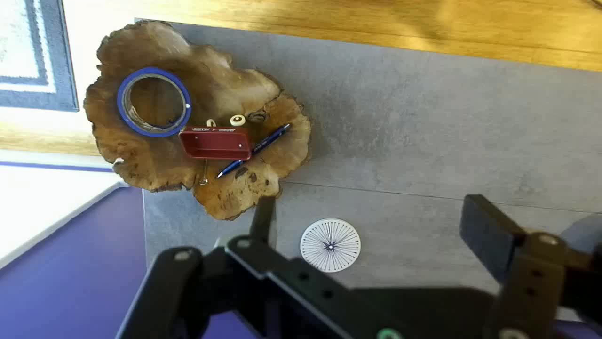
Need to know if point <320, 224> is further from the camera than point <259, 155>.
Yep

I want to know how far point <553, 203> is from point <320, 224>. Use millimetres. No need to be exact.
390 mm

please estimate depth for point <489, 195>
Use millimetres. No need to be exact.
575 mm

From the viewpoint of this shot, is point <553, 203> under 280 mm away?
Nope

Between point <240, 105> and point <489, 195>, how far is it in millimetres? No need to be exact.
431 mm

